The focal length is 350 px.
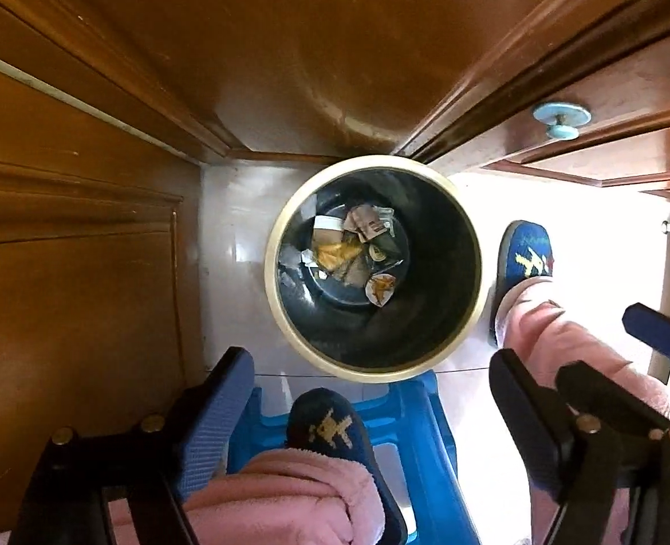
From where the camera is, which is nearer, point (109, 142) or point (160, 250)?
point (109, 142)

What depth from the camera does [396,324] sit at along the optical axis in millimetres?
505

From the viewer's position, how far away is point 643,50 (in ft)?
0.24

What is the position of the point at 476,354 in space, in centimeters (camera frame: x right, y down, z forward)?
(27.2, 16.3, 63.7)

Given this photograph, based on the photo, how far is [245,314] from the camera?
23.88 inches

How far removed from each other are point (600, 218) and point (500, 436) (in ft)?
1.77

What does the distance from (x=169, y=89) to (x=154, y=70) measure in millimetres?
37

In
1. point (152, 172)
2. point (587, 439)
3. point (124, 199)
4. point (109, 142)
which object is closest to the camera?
point (587, 439)

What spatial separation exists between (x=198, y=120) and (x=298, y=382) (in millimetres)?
484

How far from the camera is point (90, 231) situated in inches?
9.96

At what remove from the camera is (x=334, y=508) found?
0.25m

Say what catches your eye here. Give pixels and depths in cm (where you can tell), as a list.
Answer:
- round trash bin (291, 329): 35.8 cm
- wooden cabinets (68, 294)

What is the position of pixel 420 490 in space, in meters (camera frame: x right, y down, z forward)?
(0.091, 0.255, 0.346)

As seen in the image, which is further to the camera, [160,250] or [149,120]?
[160,250]

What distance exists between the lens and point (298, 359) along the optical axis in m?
0.62

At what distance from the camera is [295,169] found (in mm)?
568

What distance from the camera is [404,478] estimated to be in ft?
1.25

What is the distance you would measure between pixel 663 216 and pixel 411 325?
2.575ft
